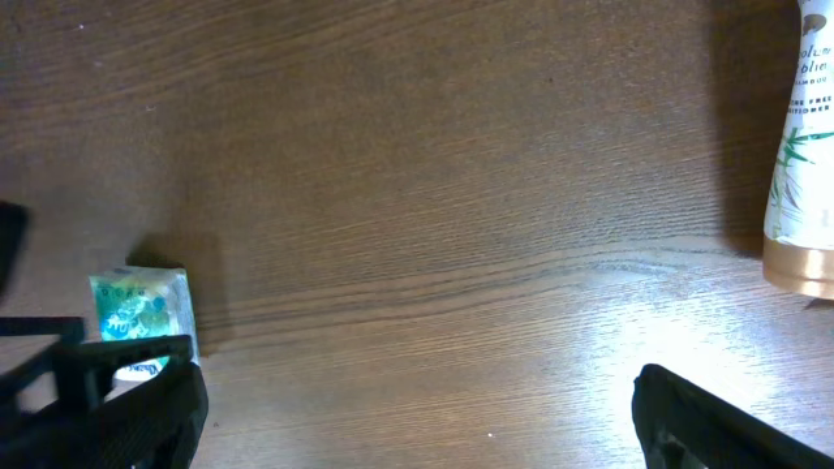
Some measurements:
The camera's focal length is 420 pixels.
To centre the bottle at (800,202) in the next shot, should the wrist yaw left or right?
Answer: right
Moving sideways, through which edge could the bottle at (800,202) leave the frame after the shorter trip: left or right?
Answer: right
